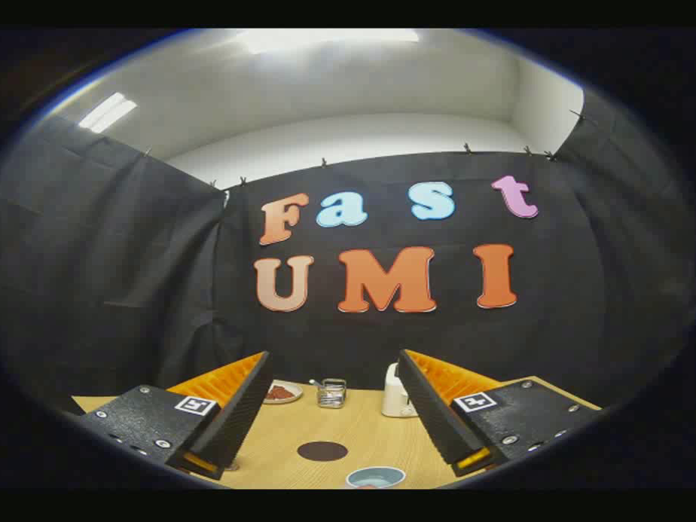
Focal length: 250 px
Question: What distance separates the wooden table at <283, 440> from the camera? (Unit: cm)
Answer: 44.9 centimetres

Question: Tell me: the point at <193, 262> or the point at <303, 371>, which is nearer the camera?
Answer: The point at <303, 371>

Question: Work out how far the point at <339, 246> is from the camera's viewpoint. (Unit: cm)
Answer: 113.8 centimetres

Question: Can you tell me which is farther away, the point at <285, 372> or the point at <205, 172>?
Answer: The point at <205, 172>

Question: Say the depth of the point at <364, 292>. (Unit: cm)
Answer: 104.4 centimetres

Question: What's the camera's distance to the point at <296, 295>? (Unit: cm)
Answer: 115.6 centimetres

